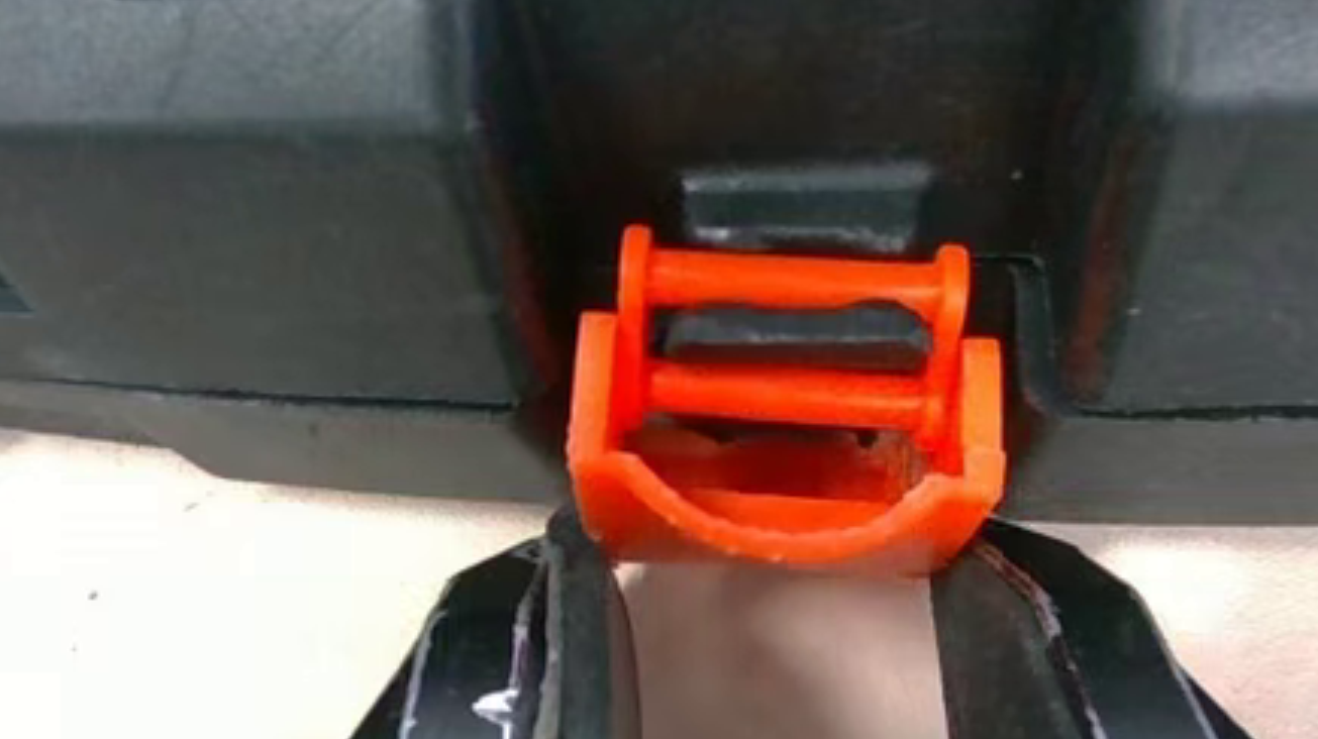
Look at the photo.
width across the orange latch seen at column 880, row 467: 2.6 cm.
